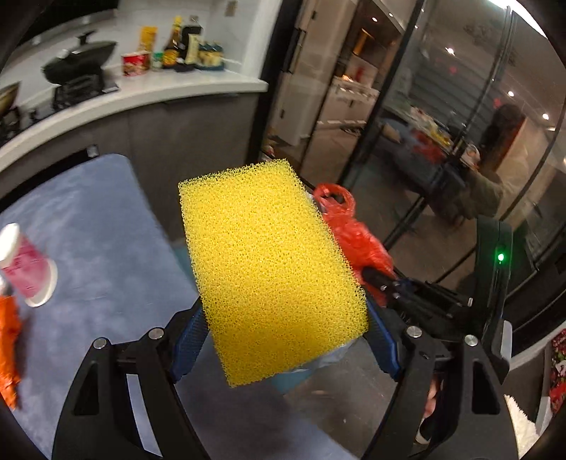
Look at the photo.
[request] What's the depth to the yellow sponge at pixel (272,269) (centimeters)?
[reply] 11.0 cm.
[request] What's the depth to the point at (320,329) (centimeters)?
[reply] 9.7 cm.
[request] What's the depth to the blue-covered bench at pixel (106,226) (centimeters)?
[reply] 22.0 cm.
[request] What's the depth to the point at (313,250) (centimeters)?
[reply] 11.8 cm.
[request] What's the depth to the point at (165,354) (centimeters)?
[reply] 6.3 cm.
